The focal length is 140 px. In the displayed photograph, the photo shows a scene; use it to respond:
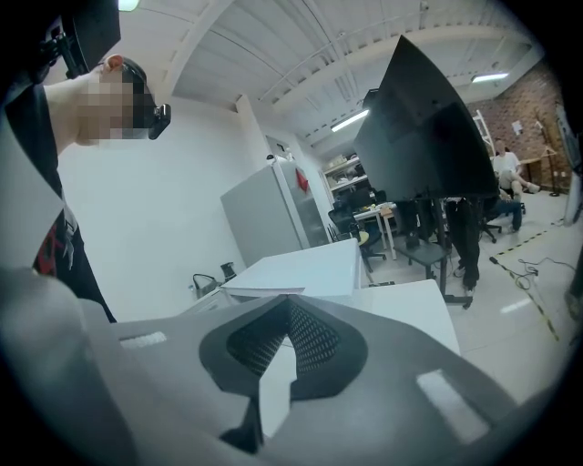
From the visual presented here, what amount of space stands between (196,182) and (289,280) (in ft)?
3.650

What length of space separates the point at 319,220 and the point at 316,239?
0.244 m

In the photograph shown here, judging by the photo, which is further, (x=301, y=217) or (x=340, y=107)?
(x=340, y=107)

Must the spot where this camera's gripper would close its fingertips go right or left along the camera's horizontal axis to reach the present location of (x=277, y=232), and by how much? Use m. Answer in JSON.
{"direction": "left", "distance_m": 0.081}

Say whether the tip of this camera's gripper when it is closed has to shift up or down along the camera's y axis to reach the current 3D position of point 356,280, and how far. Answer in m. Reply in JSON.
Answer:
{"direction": "down", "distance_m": 0.053}

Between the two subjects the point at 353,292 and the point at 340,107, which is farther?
the point at 340,107

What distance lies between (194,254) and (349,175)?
3815 millimetres

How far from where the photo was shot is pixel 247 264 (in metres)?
1.039

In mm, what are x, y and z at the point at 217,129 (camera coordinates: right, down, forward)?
(-811, -1078, 1201)

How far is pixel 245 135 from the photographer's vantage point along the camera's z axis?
1.501 meters

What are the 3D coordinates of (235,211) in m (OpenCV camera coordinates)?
(-0.405, -0.121, 0.947)

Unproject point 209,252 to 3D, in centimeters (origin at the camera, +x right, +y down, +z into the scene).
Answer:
(-61.4, 18.3, 93.7)

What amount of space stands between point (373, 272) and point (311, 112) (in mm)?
3170

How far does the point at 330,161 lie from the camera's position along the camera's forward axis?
304.4cm

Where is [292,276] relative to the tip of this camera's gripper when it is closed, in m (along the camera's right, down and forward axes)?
(0.010, 0.074, 0.246)

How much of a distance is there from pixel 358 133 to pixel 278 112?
1.523m

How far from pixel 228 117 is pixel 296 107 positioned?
1398mm

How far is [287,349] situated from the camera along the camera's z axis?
37.1 centimetres

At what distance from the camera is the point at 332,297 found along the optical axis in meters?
0.216

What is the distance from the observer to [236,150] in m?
1.365

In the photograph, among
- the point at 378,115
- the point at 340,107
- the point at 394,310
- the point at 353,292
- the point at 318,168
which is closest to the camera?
the point at 353,292

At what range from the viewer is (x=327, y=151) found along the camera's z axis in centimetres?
343.0

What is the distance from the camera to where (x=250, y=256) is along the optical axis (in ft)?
3.266

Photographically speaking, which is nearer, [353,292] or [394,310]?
[353,292]

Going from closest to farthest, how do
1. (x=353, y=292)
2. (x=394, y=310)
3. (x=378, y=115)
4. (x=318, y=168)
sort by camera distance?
(x=353, y=292)
(x=394, y=310)
(x=378, y=115)
(x=318, y=168)

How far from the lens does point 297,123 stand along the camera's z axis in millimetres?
2544

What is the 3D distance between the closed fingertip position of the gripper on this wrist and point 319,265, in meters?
0.268
